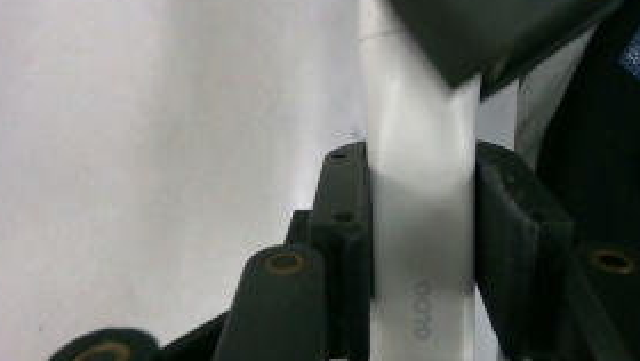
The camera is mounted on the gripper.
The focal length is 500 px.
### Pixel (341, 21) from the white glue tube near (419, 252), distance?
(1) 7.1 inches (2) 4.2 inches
(2) 4.2 inches

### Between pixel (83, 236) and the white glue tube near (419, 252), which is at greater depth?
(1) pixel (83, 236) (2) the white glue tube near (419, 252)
(1) pixel (83, 236)

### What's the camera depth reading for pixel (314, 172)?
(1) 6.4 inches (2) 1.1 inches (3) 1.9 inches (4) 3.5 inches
(1) 6.4 inches

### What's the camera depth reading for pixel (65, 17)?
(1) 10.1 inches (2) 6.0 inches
(2) 6.0 inches

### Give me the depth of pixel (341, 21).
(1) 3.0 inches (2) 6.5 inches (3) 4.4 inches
(2) 6.5 inches

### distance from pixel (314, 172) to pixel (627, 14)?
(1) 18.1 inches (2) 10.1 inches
(2) 10.1 inches

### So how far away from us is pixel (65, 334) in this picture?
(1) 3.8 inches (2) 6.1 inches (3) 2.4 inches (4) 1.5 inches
(2) 6.1 inches

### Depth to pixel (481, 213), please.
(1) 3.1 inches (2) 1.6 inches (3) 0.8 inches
(1) 3.1 inches

